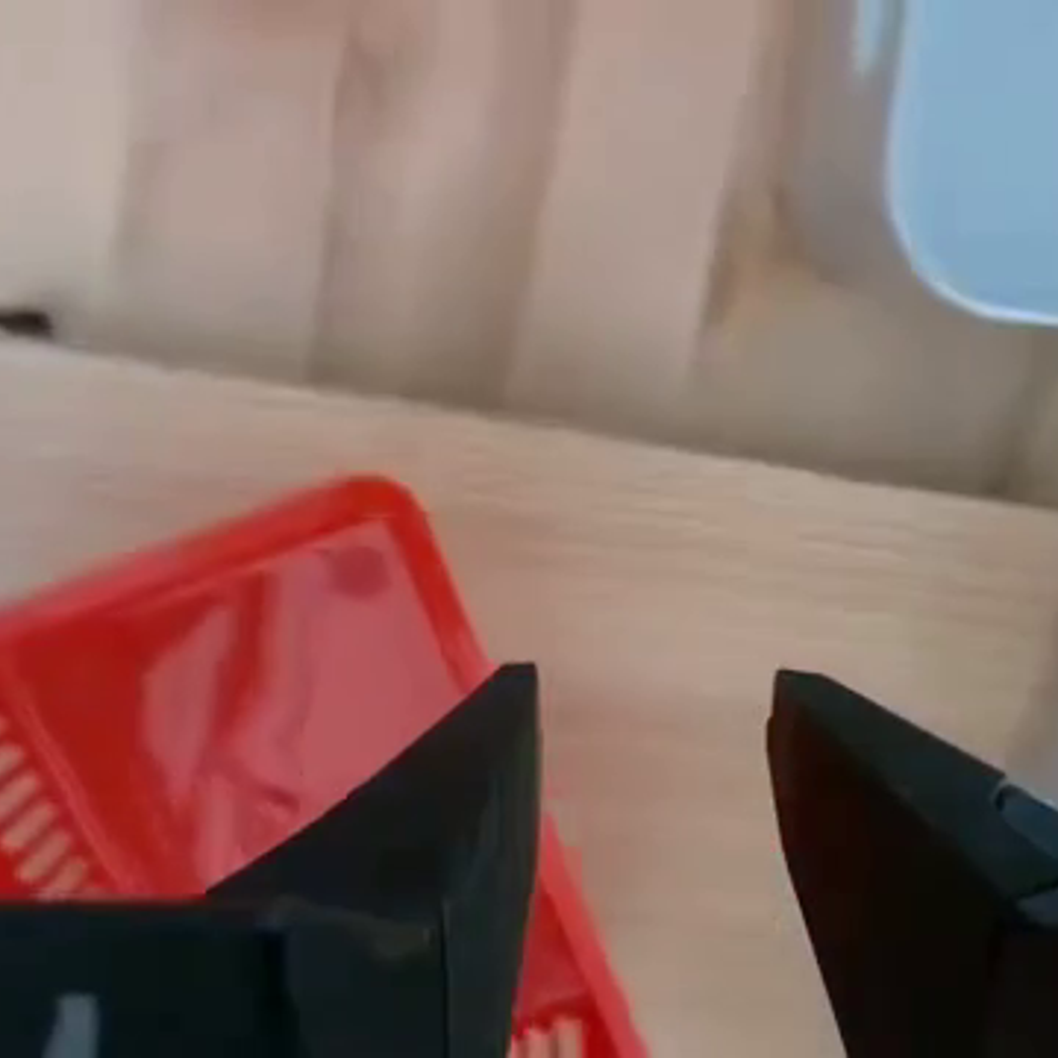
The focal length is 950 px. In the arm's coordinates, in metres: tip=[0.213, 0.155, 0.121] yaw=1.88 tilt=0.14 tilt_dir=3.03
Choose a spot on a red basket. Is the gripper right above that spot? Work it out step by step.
Red basket: at (95, 745)
Going straight down, the gripper lands at: (603, 523)
Gap right in the image ≈ -0.106 m
Gap up in the image ≈ -0.043 m
Image right, in the arm's axes = (cos(yaw), sin(yaw)) = (cos(1.88), sin(1.88)) = (-0.304, 0.953)
Image up, in the arm's axes = (-sin(yaw), cos(yaw)) = (-0.953, -0.304)
Move = gap right · image right + gap up · image up = -0.106 · (-0.304, 0.953) + (-0.043) · (-0.953, -0.304) = (0.073, -0.088) m
Target = tip + move = (0.213, 0.155) + (0.073, -0.088) = (0.286, 0.067) m
Length of the move = √(0.073² + (-0.088)²) = 0.114 m
Lined up (within 0.02 m)? 0.114 ≥ 0.02, so no
